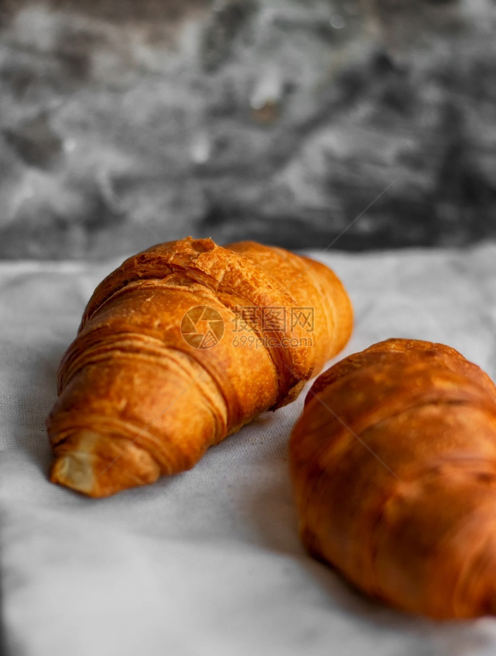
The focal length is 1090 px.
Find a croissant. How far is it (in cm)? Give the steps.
Position in the image: (188, 358)
Opposite edges: (54, 447), (325, 266)
Size in the image = √((325 − 54)² + (447 − 266)²) = 326 px
Actual size ≈ 12.5 cm
Depth = focal length × actual size ÷ size in the image = 1090 × 12.5 ÷ 326 = 41.8 cm
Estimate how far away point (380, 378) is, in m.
0.391
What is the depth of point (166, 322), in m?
0.413
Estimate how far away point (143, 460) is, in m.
0.398
